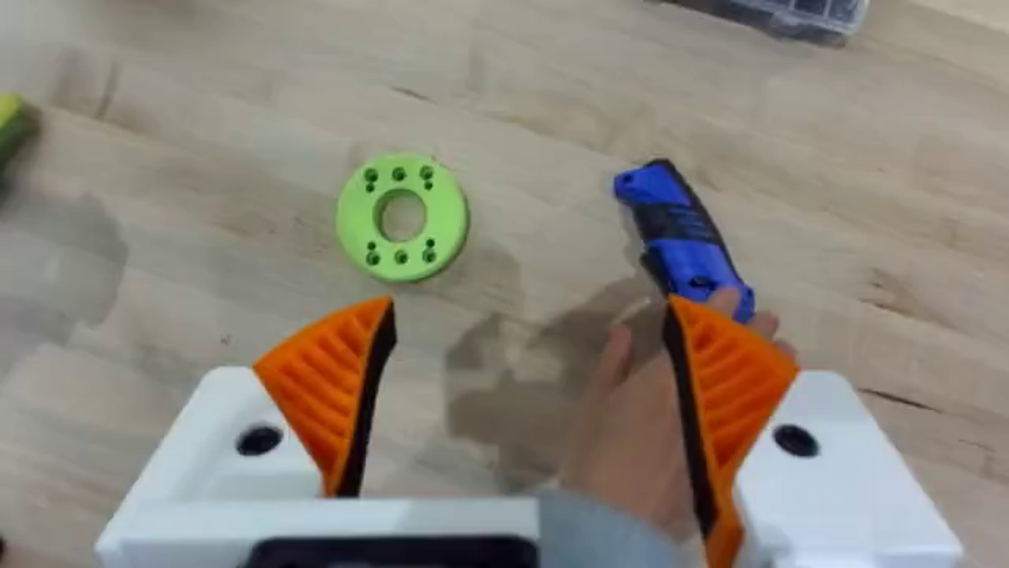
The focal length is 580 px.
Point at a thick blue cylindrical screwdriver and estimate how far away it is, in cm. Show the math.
Position in the image: (678, 251)
Edge pixels: (647, 267), (716, 229)
Size in pixels = √((716 − 647)² + (267 − 229)²) = 79 px
Real size ≈ 4.8 cm
Distance = focal length × real size / size in pixels = 580 × 4.8 / 79 = 35.2 cm
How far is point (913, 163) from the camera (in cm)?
41.6
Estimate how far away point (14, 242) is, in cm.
38.6
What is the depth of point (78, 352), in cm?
39.6
